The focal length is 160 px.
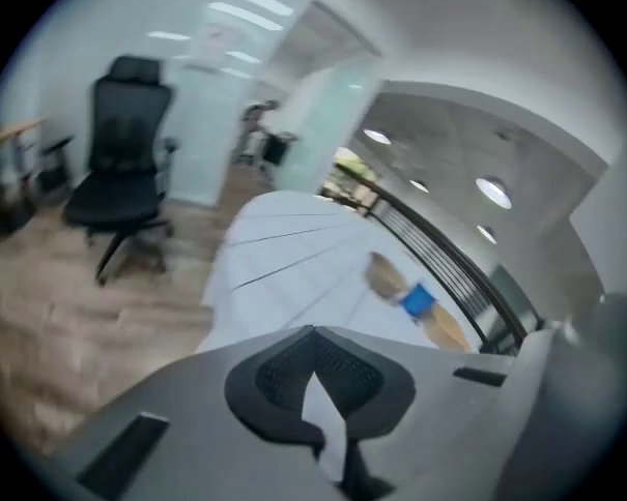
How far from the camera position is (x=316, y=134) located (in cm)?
169.0

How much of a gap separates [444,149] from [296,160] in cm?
444.9

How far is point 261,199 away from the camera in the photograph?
0.392 metres

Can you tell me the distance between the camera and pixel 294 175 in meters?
2.025

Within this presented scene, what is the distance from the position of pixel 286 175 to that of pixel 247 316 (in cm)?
242.3

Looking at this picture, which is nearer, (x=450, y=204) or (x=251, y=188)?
(x=251, y=188)

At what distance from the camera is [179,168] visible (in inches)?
40.94

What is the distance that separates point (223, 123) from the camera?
980mm

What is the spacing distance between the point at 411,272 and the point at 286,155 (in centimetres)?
252.2

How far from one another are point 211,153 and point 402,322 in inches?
67.14

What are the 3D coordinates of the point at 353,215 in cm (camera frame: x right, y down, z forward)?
(20.9, -18.1, 78.1)

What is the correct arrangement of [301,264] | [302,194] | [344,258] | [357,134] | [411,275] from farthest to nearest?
[357,134]
[302,194]
[411,275]
[344,258]
[301,264]

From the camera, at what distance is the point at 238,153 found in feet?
9.490

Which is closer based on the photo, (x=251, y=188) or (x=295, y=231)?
(x=295, y=231)

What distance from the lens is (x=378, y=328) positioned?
0.233 meters

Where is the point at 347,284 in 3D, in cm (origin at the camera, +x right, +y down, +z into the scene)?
(6.5, 6.4, 28.9)

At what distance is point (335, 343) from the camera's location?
0.082m

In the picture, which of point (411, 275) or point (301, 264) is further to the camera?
point (411, 275)

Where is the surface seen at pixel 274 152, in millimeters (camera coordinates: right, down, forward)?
(-670, -1676, 2361)

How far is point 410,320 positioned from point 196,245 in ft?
4.301

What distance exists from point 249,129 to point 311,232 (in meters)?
3.574

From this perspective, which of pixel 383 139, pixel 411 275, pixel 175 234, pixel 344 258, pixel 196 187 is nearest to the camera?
pixel 344 258

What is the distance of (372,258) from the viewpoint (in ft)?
1.096
